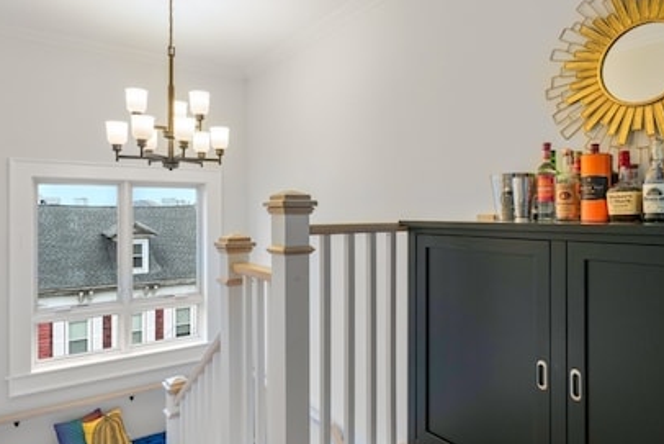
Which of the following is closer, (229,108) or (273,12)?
(273,12)

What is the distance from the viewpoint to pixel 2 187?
365cm

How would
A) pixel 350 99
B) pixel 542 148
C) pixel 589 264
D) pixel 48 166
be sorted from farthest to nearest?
pixel 48 166
pixel 350 99
pixel 542 148
pixel 589 264

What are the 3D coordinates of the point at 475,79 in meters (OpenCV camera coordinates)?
(0.73, -0.73, 2.31)

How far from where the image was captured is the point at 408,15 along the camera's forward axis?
2.70 metres

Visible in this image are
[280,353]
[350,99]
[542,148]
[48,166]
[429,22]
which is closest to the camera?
[280,353]

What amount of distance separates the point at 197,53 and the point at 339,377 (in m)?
3.03

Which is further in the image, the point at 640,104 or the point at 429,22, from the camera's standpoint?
the point at 429,22

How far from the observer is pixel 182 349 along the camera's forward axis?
14.5 ft

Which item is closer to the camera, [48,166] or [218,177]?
[48,166]

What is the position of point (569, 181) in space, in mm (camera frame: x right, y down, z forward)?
(870, -150, 1641)

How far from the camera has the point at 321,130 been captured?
138 inches

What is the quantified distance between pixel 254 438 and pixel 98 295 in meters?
2.71

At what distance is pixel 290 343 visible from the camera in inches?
63.7

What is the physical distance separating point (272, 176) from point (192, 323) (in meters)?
1.69

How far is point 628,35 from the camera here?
1.71 m

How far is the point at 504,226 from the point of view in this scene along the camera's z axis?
5.05 feet

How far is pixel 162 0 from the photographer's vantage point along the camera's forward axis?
313 cm

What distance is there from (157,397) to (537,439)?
371cm

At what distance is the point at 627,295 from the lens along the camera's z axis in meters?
1.26

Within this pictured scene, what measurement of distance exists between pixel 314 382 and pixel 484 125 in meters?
2.23

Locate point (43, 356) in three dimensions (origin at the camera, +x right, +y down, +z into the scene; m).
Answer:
(-2.44, 1.13, 3.96)

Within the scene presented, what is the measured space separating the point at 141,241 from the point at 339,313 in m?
2.25
